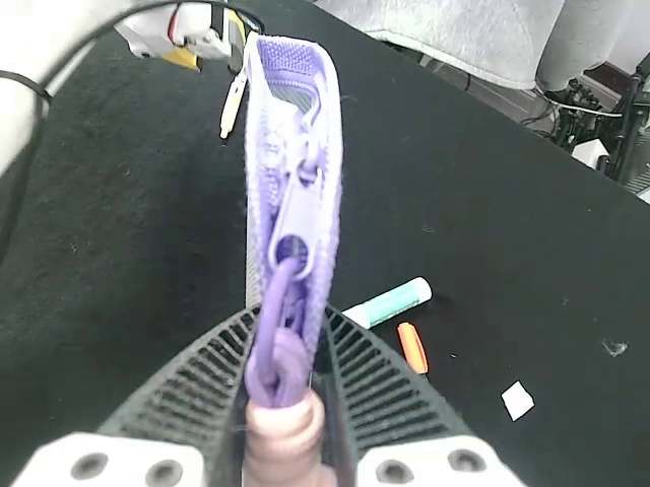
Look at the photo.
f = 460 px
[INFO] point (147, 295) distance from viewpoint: 35cm
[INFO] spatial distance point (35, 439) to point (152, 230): 16cm
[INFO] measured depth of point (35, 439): 30cm
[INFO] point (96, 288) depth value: 34cm
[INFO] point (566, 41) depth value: 62cm
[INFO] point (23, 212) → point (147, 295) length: 12cm
